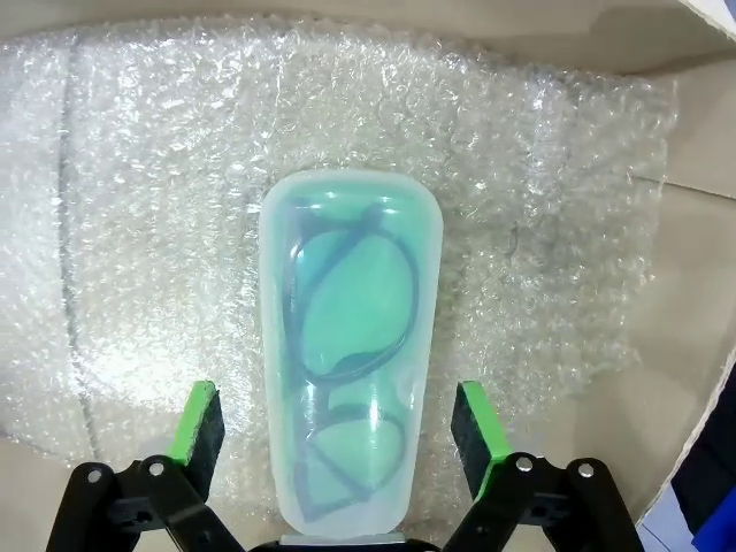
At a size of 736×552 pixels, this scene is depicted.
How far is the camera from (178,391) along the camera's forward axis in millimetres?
175

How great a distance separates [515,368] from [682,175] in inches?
3.93

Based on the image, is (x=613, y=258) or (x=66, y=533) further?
(x=613, y=258)

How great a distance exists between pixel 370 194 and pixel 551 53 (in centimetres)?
7.8

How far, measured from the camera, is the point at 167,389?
17.5 centimetres

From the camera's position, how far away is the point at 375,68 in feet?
0.435

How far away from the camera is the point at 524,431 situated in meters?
0.152

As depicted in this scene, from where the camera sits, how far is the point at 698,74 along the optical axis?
0.073 m

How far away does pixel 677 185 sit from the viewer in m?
0.086

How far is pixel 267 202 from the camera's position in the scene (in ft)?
0.442

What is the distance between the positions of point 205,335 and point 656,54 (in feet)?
0.624

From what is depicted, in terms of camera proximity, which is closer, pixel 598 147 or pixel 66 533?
pixel 66 533

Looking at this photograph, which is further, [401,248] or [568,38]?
[401,248]

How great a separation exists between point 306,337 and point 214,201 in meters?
0.062

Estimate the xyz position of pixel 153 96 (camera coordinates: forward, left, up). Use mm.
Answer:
(135, 83, 73)

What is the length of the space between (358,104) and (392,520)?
0.180m

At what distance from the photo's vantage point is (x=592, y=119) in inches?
4.61

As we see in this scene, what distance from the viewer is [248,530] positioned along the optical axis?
7.47 inches

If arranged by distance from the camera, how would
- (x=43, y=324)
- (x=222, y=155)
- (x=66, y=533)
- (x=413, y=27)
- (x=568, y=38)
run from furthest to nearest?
(x=43, y=324)
(x=222, y=155)
(x=413, y=27)
(x=568, y=38)
(x=66, y=533)

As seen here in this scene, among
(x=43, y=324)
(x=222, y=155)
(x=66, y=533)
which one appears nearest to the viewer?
(x=66, y=533)

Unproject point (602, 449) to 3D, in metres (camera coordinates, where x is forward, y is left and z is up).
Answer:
(0.111, -0.075, -0.053)

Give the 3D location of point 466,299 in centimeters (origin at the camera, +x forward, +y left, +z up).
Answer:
(15.8, -3.8, -0.6)

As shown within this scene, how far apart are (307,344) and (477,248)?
7.2 cm
